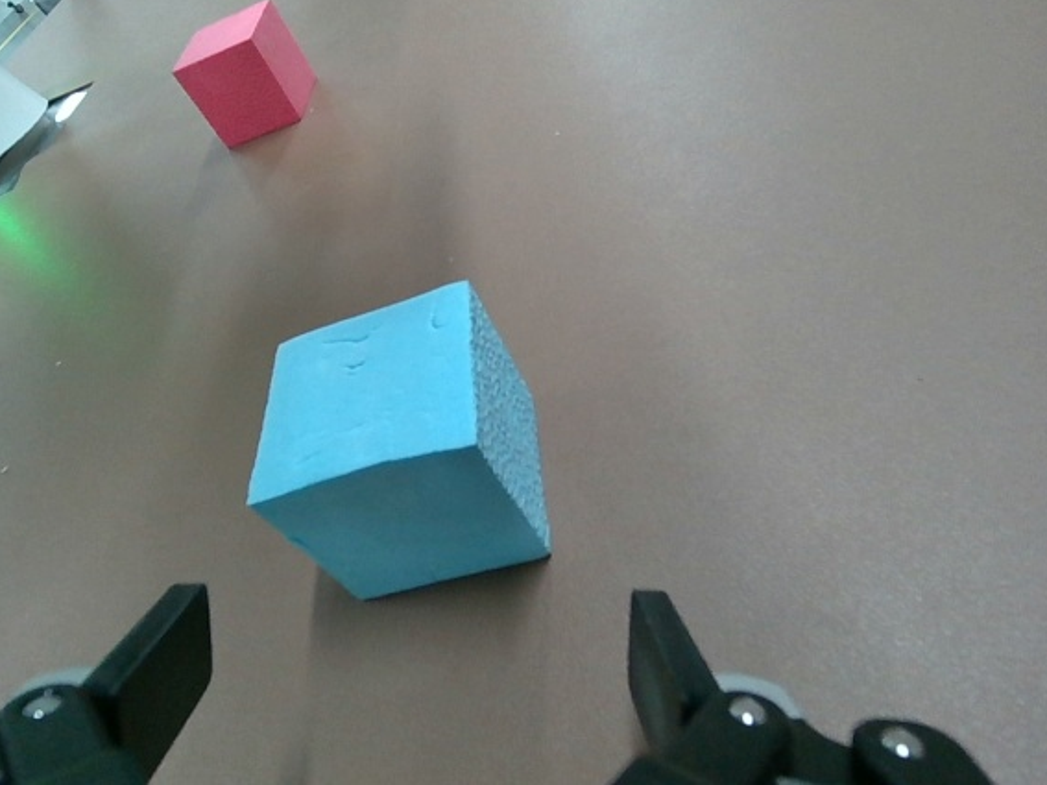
In normalised coordinates running from -1 at the left edge to +1 at the right edge, is the pink cube at (244, 72)'s horizontal coordinate negative or positive? -> negative
A robot reported the pink cube at (244, 72) as the less distant object compared with the sky-blue block at (397, 471). Was that report accurate? -> no
